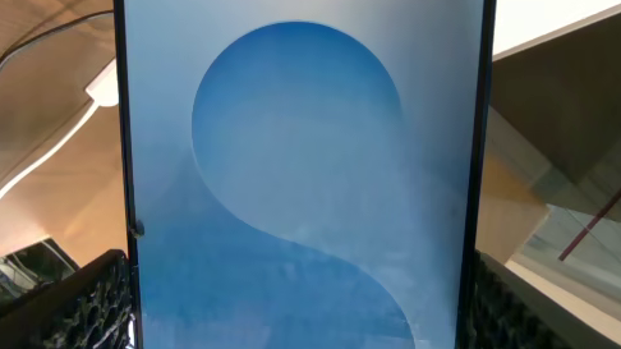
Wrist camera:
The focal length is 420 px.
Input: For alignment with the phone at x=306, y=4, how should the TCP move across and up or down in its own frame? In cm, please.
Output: Right by 0.2 cm and up by 5.8 cm
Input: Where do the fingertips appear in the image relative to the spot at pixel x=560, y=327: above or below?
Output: Above
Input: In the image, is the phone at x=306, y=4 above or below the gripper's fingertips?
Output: Above
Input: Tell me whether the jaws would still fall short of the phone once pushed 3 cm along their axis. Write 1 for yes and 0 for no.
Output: 0
